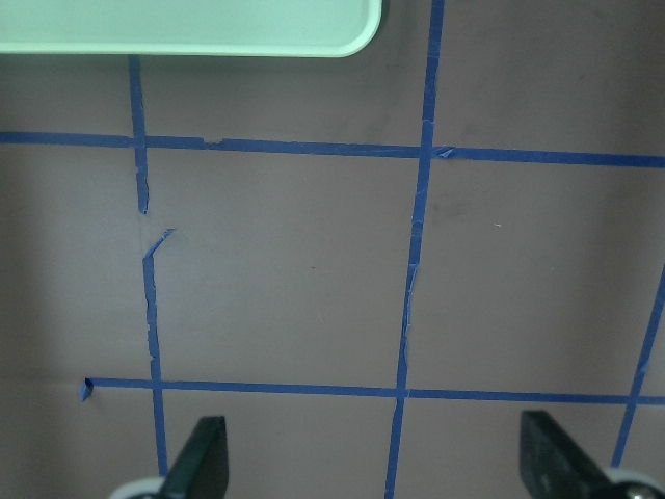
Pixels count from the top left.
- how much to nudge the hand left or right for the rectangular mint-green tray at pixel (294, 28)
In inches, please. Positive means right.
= -1.8
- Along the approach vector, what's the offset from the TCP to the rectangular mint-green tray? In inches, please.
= 9.4
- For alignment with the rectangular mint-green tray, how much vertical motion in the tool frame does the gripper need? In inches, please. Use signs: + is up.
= 8.2
